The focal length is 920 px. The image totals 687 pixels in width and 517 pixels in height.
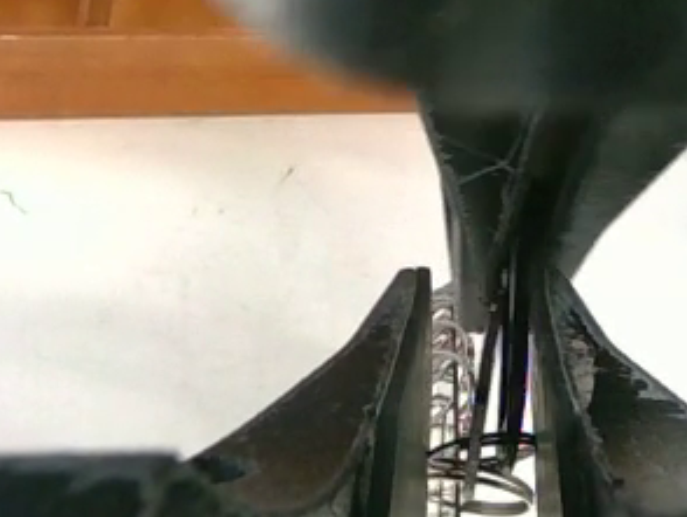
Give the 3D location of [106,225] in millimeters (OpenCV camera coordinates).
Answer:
(-94, -14, 390)

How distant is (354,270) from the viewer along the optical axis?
0.382 m

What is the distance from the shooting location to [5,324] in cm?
36.3

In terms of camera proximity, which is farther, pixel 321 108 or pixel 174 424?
pixel 321 108

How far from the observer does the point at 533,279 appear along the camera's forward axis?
133 millimetres

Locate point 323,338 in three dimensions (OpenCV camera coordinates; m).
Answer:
(-0.006, 0.030, 0.364)

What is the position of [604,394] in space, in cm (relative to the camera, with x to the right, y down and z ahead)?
(2.6, 1.4, 9.0)

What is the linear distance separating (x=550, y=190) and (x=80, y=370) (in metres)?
0.263

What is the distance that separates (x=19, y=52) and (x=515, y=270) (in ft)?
1.000

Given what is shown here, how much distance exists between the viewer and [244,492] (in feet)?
0.221

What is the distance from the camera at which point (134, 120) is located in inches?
16.68

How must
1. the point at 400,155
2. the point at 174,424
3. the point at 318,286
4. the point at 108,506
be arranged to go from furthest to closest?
the point at 400,155, the point at 318,286, the point at 174,424, the point at 108,506

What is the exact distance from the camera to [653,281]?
38.4 centimetres

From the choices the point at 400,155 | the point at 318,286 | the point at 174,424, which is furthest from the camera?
the point at 400,155

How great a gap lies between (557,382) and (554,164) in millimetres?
37

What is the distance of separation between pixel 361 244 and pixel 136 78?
120 mm

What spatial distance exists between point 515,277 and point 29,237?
0.286m

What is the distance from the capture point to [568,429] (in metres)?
0.084

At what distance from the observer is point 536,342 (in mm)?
114

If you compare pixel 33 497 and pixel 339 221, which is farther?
pixel 339 221

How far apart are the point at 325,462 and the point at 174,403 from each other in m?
0.279

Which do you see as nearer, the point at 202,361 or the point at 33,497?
the point at 33,497

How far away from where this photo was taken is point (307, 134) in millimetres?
423
